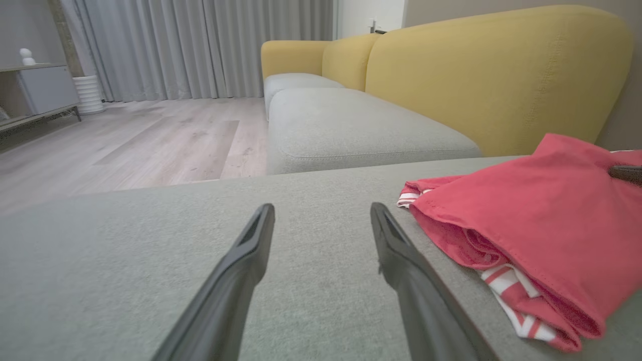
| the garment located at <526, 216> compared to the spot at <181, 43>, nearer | the garment located at <526, 216> |
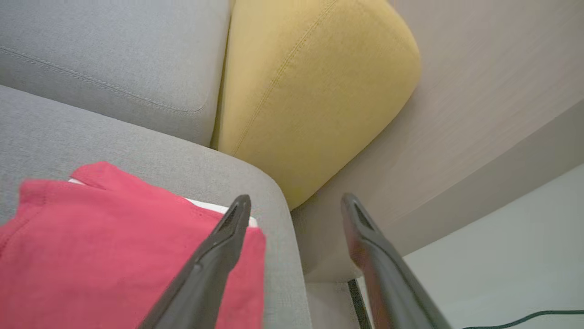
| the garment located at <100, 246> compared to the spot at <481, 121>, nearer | the garment located at <100, 246> |
